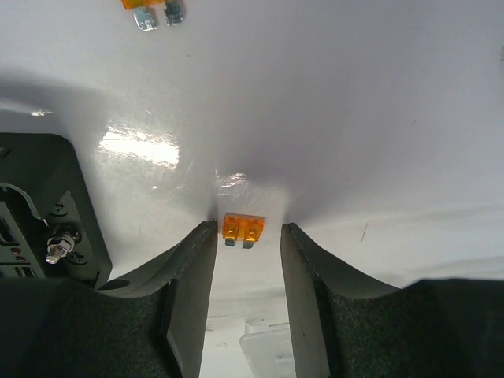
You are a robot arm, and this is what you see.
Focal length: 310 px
### Tell me how far into the scene the yellow fuse at (240, 227) sits, measured from the camera.
15.0 cm.

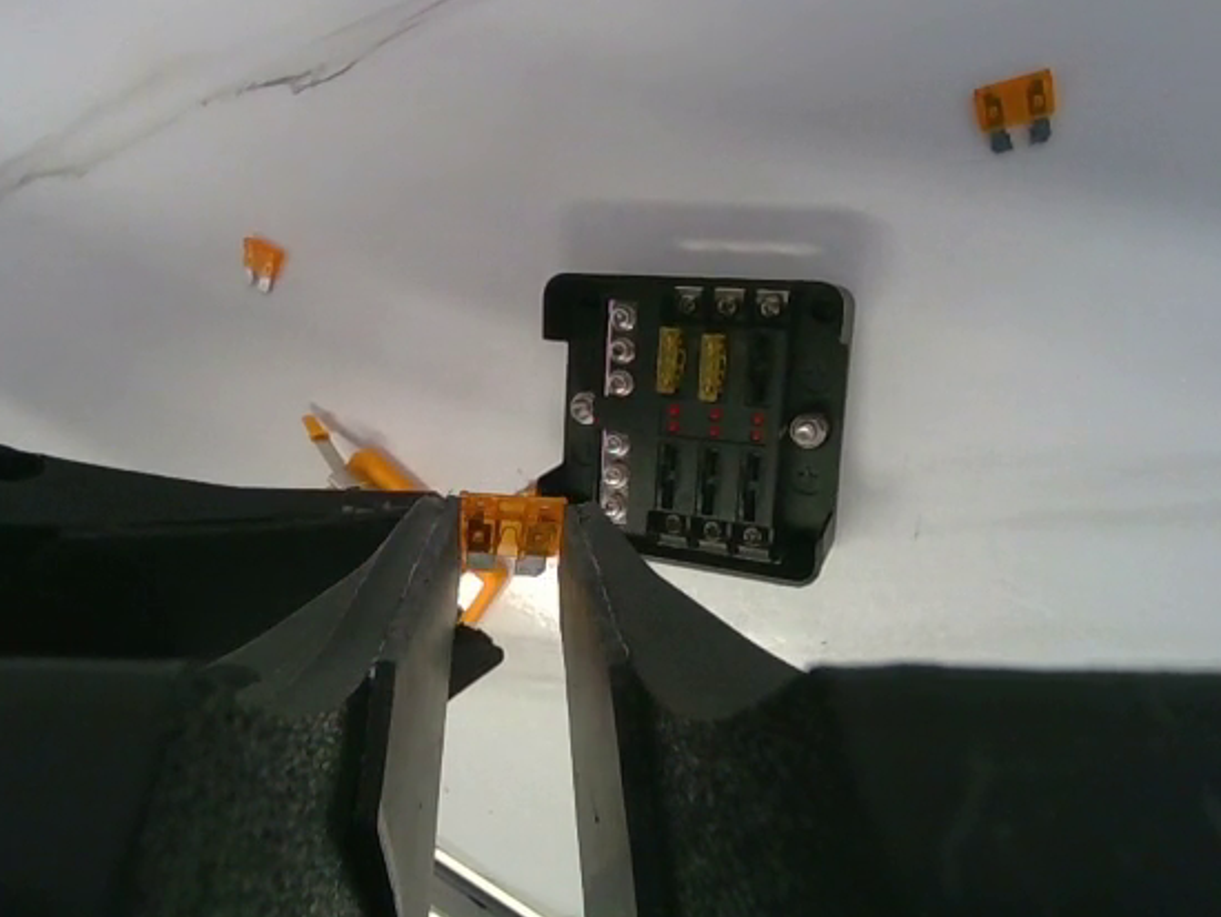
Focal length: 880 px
### Tell me how far into the scene the black fuse box sits, measured from the camera.
25.0 cm.

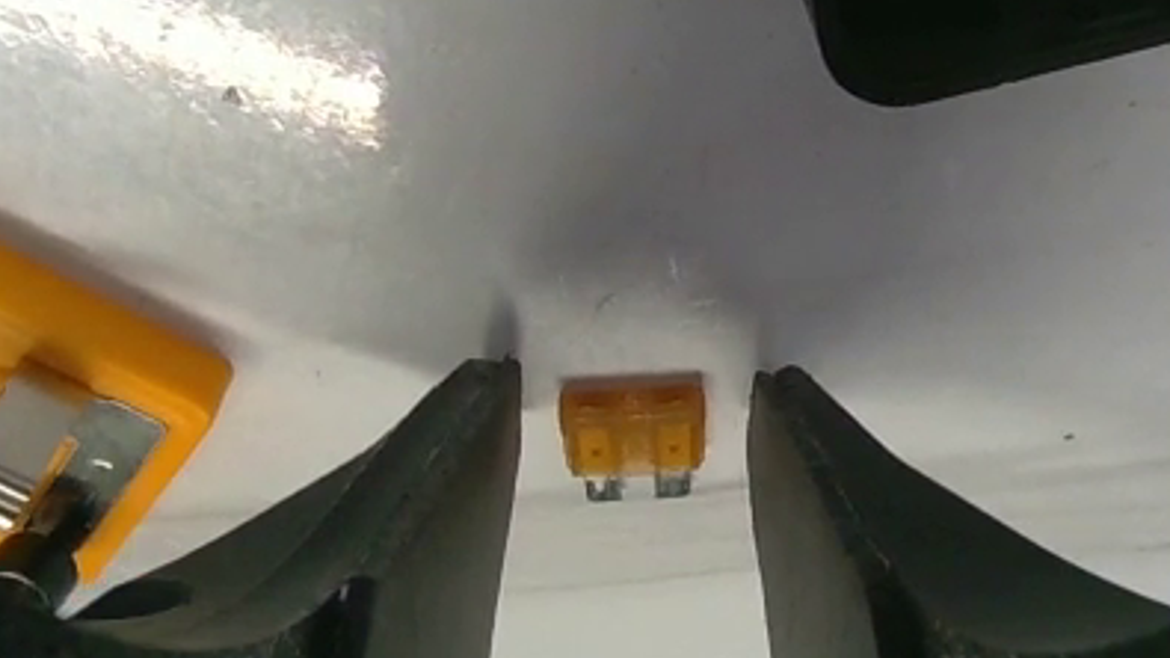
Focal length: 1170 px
### Tell me how far into the scene the small orange fuse at (623, 425) sits, measured from the camera.
15.1 cm.

